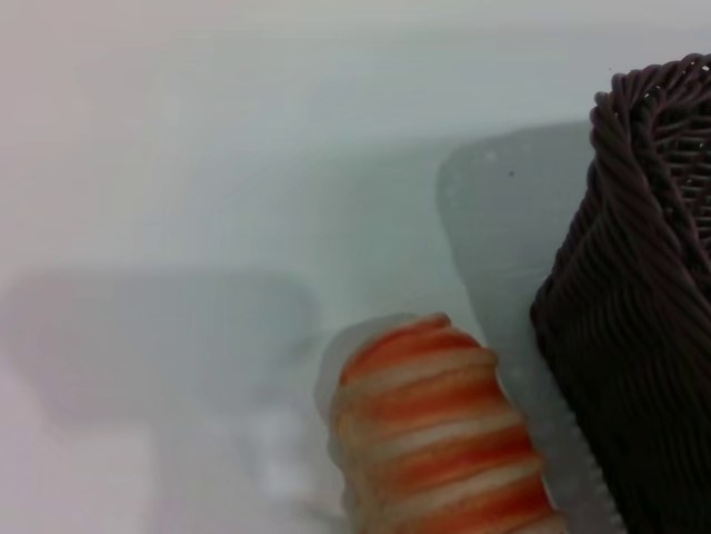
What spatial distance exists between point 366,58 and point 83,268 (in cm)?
17.0

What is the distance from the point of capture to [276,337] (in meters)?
0.26

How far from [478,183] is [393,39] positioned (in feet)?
0.30

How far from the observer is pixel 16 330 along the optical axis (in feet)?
0.78

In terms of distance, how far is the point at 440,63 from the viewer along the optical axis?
34.5 centimetres

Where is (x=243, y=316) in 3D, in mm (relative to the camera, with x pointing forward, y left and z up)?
(258, 40, -18)

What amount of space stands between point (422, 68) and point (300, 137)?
0.08m

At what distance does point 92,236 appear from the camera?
25.7cm

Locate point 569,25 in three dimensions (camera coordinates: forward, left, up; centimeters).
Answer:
(36.9, -12.0, 13.2)

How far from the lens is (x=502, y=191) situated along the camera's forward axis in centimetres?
31.0

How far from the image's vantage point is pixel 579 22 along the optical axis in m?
0.37

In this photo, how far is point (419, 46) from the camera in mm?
347

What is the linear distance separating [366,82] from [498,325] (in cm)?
13.4

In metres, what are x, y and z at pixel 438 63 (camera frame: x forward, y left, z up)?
(0.344, -0.046, 0.104)

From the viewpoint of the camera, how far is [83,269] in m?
0.25

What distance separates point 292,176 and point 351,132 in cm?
3.9

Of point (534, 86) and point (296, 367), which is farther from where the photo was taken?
point (534, 86)

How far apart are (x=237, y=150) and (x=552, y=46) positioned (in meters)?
0.18

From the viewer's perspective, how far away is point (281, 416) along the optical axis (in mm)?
245
